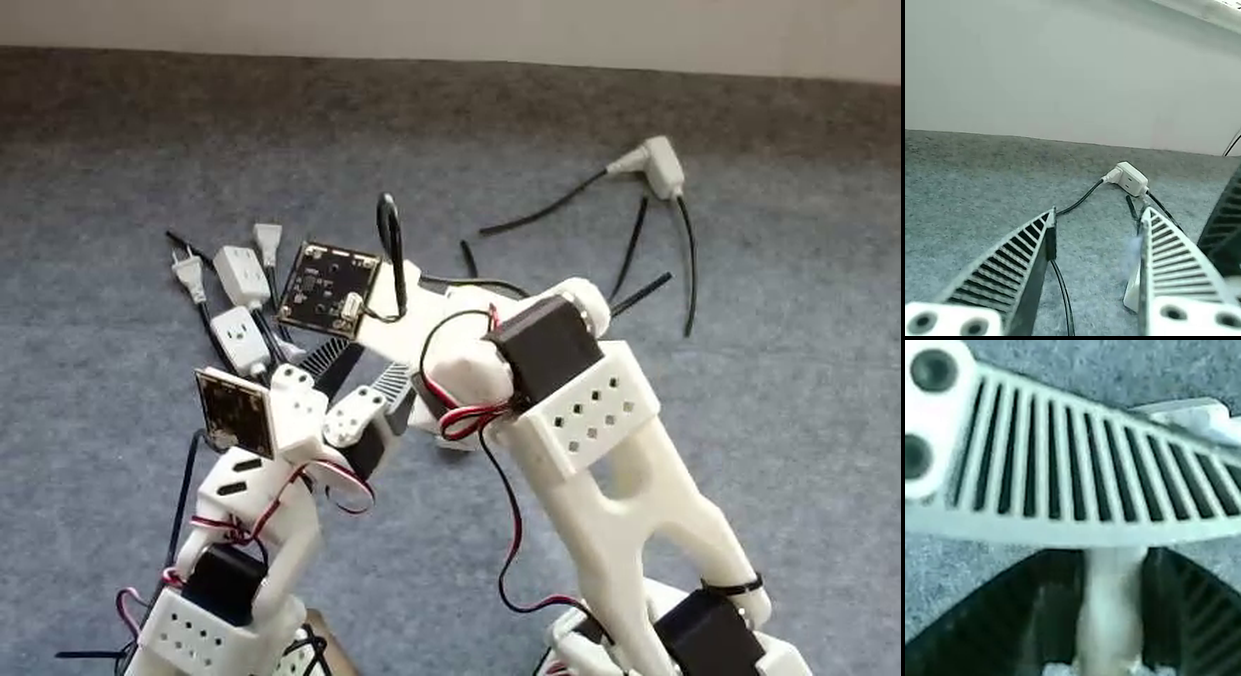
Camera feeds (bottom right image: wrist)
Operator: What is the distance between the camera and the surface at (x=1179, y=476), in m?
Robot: 0.128
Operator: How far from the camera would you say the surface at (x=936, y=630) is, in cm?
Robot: 10.8
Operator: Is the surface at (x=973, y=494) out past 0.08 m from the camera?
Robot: Yep.
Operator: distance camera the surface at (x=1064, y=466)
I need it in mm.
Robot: 117
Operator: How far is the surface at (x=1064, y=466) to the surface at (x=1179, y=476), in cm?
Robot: 2.3
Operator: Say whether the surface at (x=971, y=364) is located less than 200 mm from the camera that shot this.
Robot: Yep.
